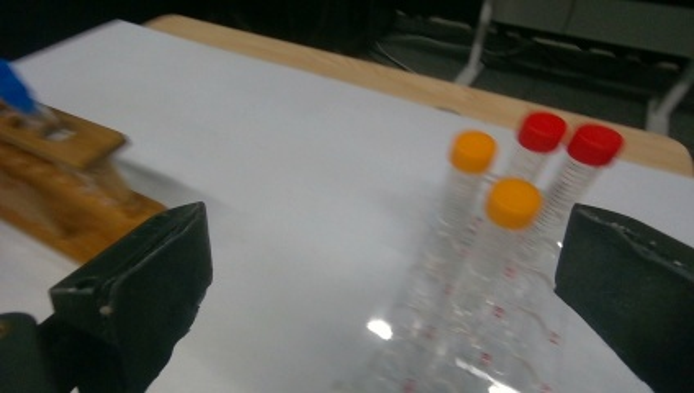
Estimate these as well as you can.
(1) distance camera the blue cap @ (25, 103)
Give it in cm.
Solution: approx. 21.8 centimetres
(2) Distance of the orange cap @ (473, 149) from the lens? Give it in cm.
Solution: approx. 16.4 centimetres
(3) What does the orange cap @ (473, 149) measure across? Give it in cm.
Solution: approx. 2.0 centimetres
(4) So how far is the orange cap @ (473, 149) from the blue cap @ (25, 103)? Give it in cm.
Solution: approx. 26.5 centimetres
